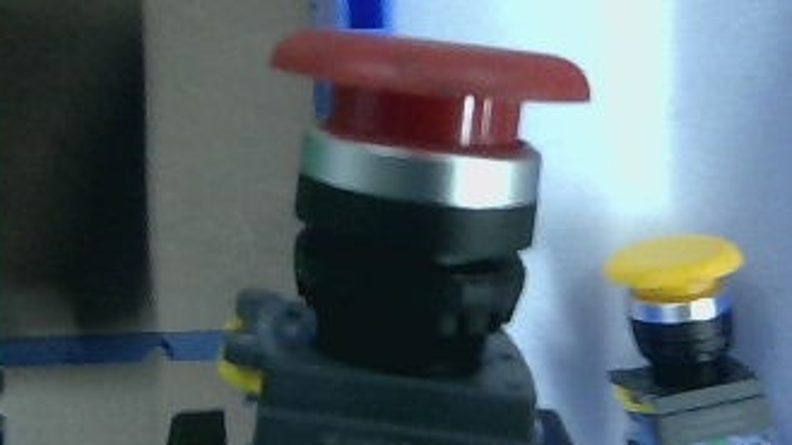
Q: What is the longest measurement of the yellow button at 680,268, in cm?
A: 3.6 cm
